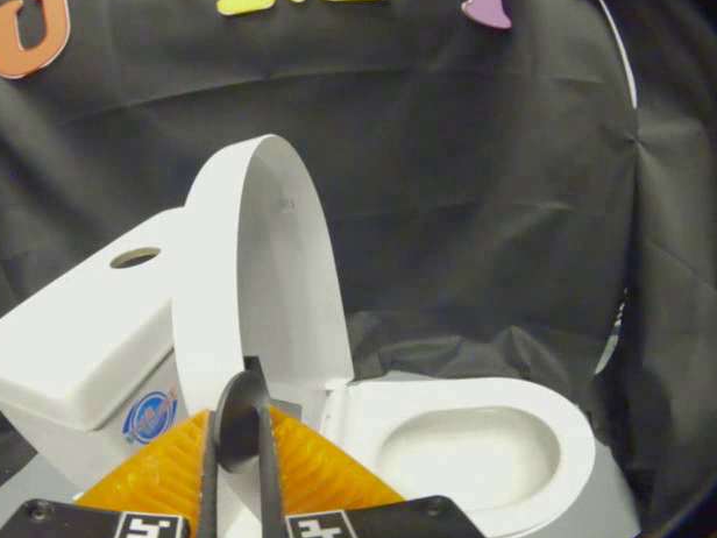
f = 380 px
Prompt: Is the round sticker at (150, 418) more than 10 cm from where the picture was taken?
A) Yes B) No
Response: A)

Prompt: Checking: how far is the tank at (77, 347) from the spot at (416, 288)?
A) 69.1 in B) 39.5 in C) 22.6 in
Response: B)

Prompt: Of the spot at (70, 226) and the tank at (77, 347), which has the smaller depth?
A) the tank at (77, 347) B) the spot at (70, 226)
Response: A)

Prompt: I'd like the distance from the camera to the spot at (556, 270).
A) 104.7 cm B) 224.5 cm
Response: A)

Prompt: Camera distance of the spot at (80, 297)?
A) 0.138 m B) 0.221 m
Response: B)

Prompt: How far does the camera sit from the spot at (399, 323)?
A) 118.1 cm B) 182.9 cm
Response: A)

